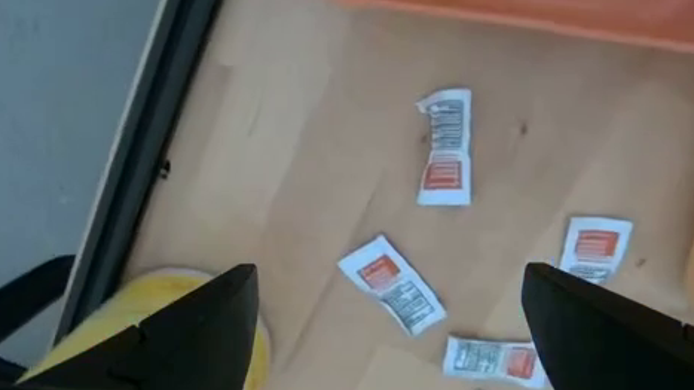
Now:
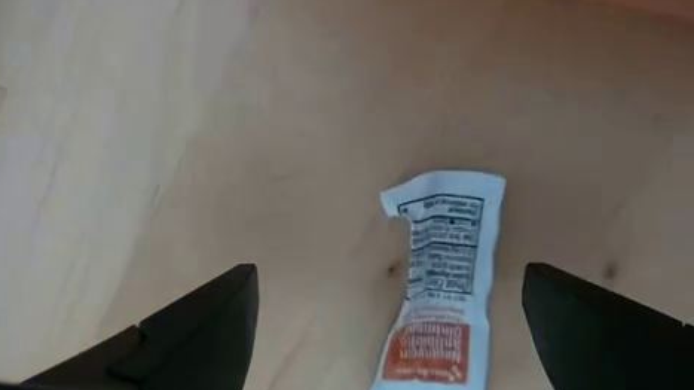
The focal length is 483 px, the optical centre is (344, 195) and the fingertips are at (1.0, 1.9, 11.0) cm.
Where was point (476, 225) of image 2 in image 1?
[460, 113]
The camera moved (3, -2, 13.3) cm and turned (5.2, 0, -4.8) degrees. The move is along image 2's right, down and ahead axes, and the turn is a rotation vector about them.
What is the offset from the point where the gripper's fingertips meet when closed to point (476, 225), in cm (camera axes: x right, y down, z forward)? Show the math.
In image 1: (460, 113)
Lens distortion: small
With the camera's turn undone = (460, 113) rotated by (-5.2, 0, 4.8) degrees = (463, 167)
Shift in y = 167 - 225 = -58 px
Pixels from centre = 167 - 195 = -28 px
Depth = (focal length × move down - pixels from centre × move ahead) / shift = (483 × (-2) - (-28) × 13.3) / (-58) = (-966 - (-372.4)) / (-58) = -593.6 / (-58) = 10.2 cm
Right of the camera = (x - centre x) × depth / focal length = (476 - 344) × 10.2 / 483 = 2.8 cm
Down from the camera = (y - centre y) × depth / focal length = (225 - 195) × 10.2 / 483 = 0.6 cm
Offset = (right, down, depth) - fingertips = (2.8, 0.6, 10.2) - (1.0, 1.9, 11.0) = (1.8, -1.3, -0.8) cm
Between the fingers? maybe
